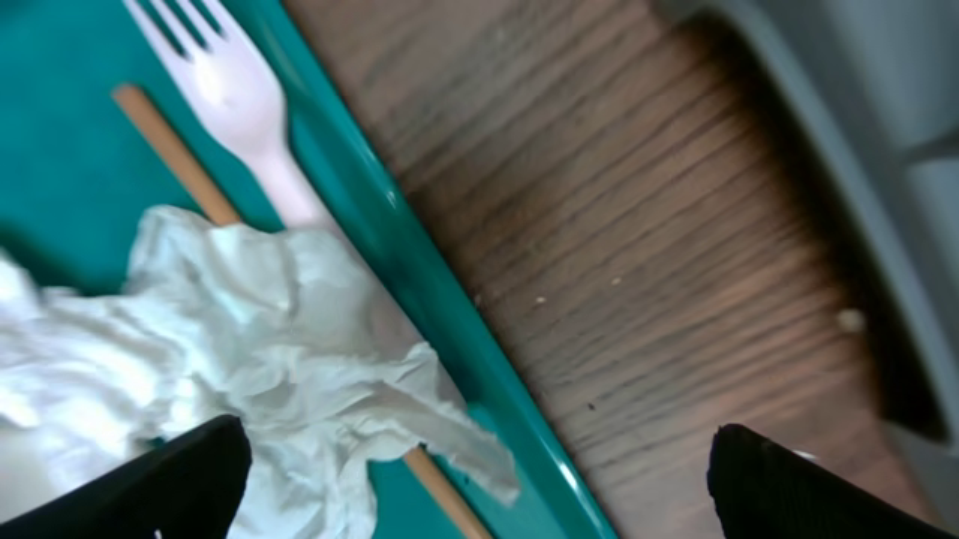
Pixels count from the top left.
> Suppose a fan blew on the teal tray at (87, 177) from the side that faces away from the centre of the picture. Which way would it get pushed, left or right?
Right.
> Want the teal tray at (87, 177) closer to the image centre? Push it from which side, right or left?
Left.
